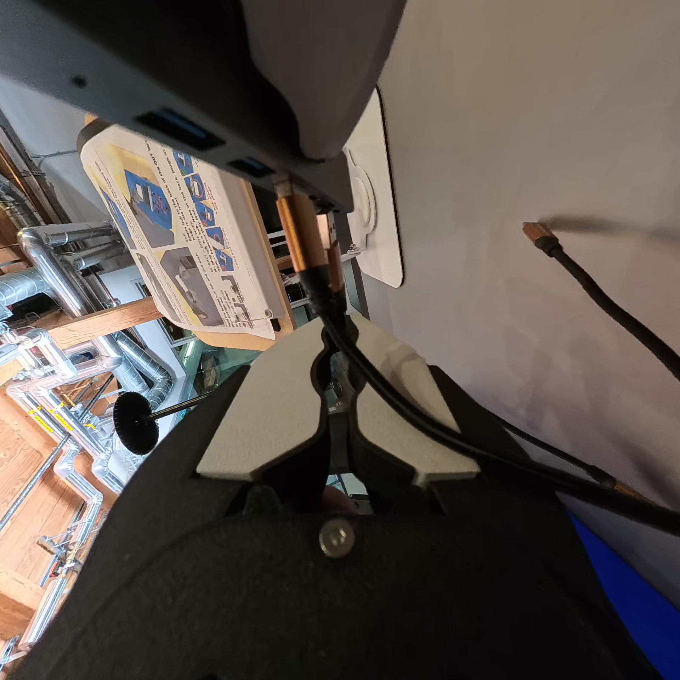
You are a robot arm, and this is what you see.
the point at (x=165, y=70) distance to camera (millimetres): 35
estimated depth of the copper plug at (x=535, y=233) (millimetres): 170
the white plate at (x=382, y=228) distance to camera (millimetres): 370
